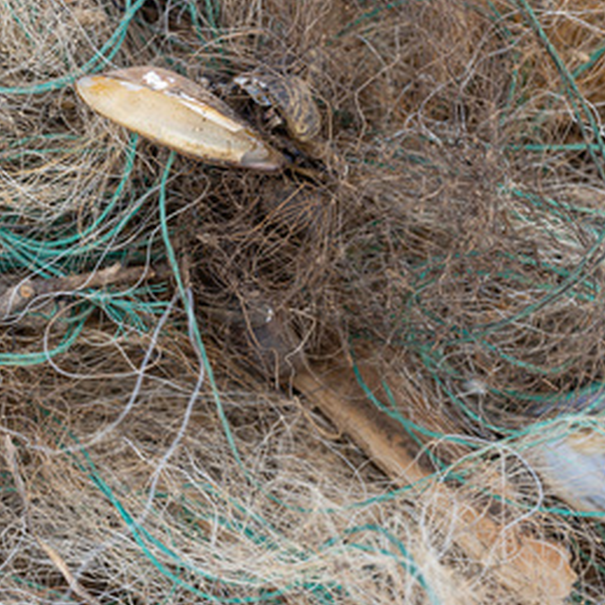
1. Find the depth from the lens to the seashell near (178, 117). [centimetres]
32.1 centimeters.
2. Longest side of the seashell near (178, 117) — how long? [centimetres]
8.0 centimeters.
